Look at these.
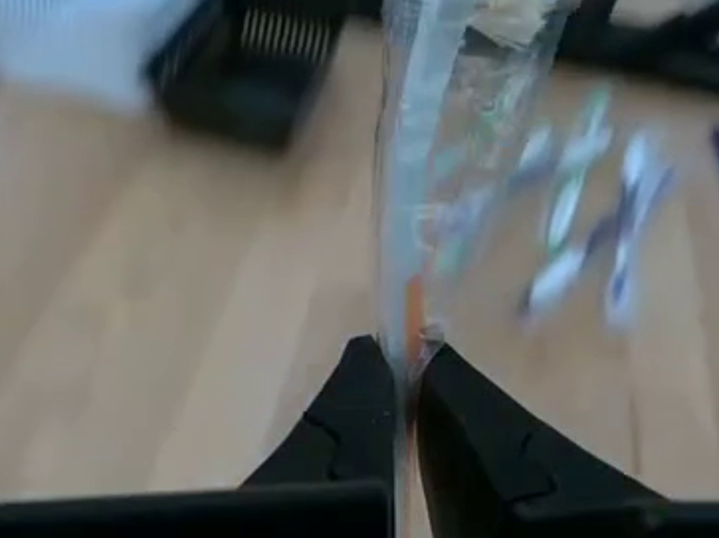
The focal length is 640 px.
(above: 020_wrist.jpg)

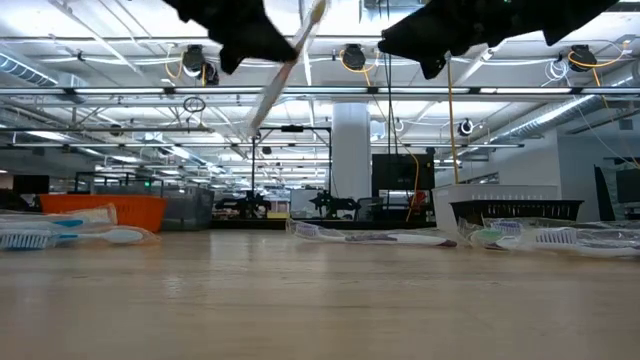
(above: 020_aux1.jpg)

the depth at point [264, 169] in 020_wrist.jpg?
44.0 cm
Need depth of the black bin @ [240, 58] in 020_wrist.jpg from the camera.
51.8 cm
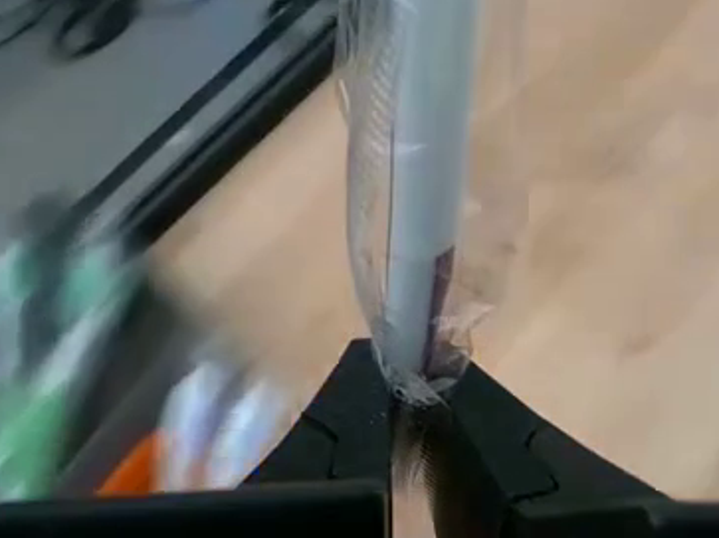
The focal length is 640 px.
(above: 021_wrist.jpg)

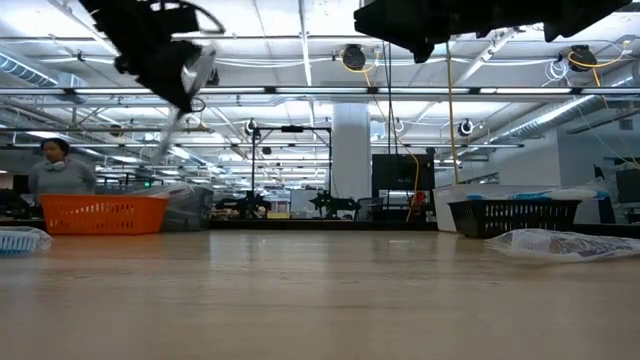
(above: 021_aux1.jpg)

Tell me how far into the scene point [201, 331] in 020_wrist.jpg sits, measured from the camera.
35.7 cm
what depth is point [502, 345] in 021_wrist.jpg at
30.0 cm
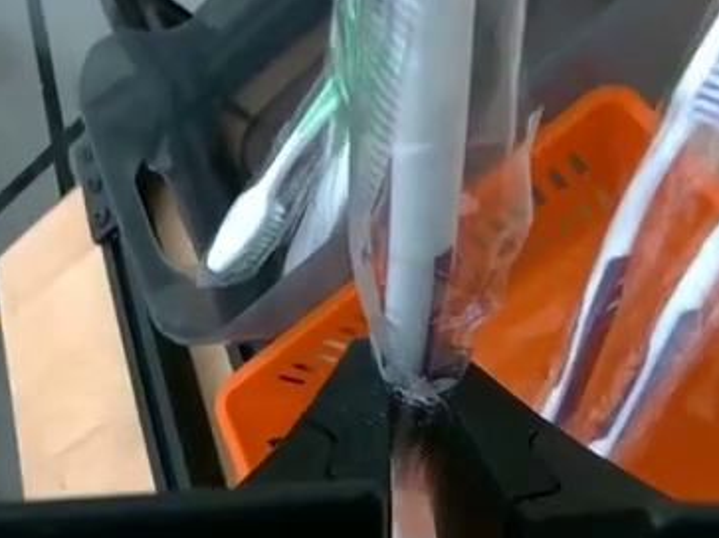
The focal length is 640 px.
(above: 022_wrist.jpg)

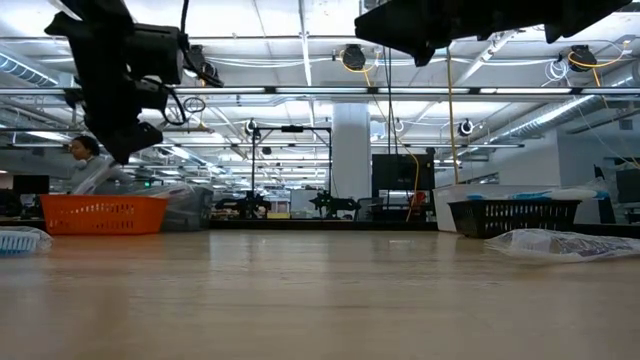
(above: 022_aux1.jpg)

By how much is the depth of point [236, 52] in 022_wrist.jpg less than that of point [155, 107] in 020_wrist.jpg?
18.8 cm
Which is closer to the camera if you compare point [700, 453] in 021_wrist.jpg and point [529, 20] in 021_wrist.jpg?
point [700, 453] in 021_wrist.jpg
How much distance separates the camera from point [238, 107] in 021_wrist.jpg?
40.8 cm
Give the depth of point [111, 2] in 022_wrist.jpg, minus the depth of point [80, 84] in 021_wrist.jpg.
-171.2 cm
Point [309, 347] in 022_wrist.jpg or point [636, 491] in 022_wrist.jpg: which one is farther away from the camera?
point [309, 347] in 022_wrist.jpg
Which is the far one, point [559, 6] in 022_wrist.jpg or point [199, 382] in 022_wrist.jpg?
point [199, 382] in 022_wrist.jpg
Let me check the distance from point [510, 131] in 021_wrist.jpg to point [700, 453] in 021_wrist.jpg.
18.6 cm
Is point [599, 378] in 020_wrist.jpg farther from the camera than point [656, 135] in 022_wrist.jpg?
yes
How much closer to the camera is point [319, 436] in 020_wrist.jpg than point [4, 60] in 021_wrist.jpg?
214.6 cm
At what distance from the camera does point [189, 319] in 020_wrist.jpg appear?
36.1 cm
